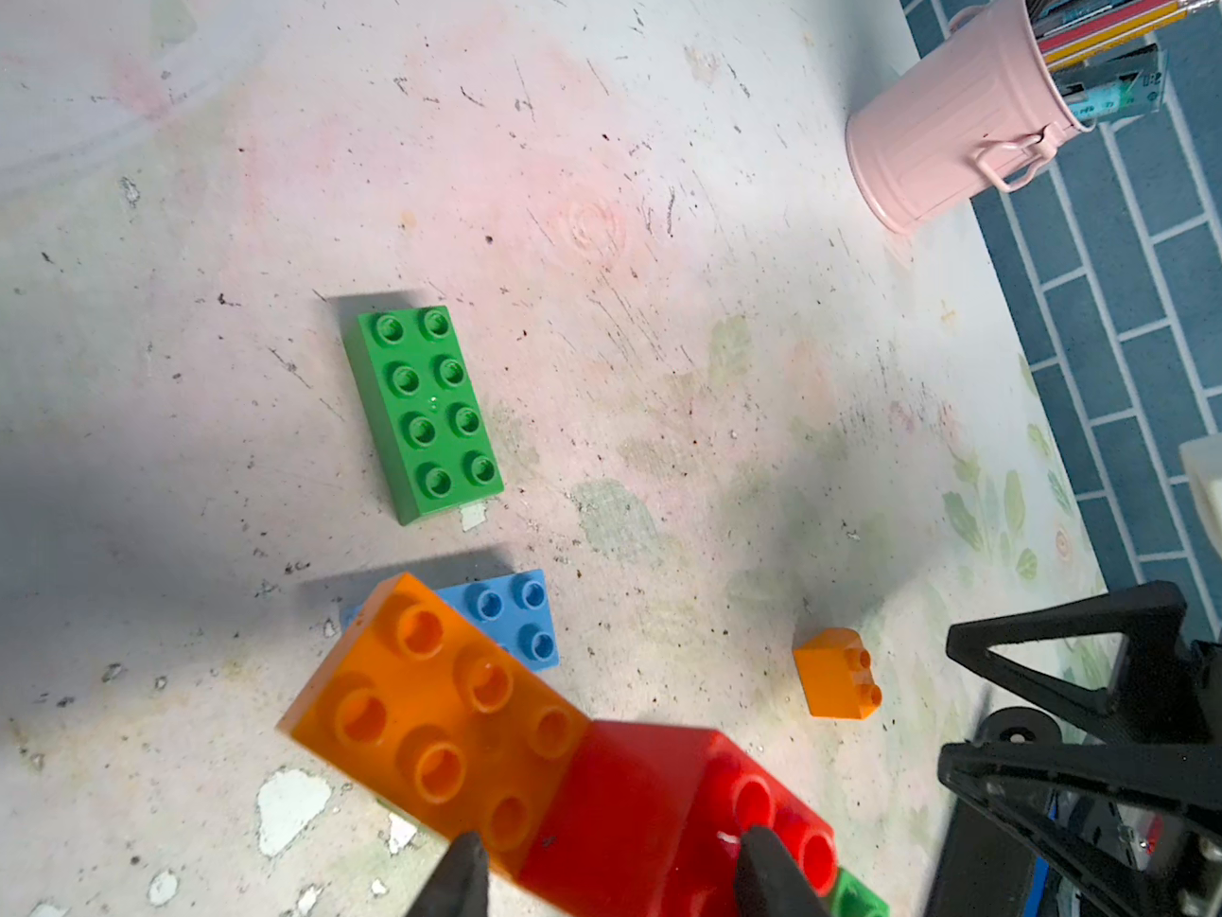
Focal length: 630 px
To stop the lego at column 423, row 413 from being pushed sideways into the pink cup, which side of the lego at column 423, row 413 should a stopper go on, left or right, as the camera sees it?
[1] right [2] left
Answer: [1] right
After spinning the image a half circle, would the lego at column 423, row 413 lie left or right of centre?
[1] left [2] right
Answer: [2] right
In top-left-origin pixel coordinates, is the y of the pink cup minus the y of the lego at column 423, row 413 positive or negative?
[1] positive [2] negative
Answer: [2] negative
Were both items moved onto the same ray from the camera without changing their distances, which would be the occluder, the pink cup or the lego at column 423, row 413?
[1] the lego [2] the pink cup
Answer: [1] the lego
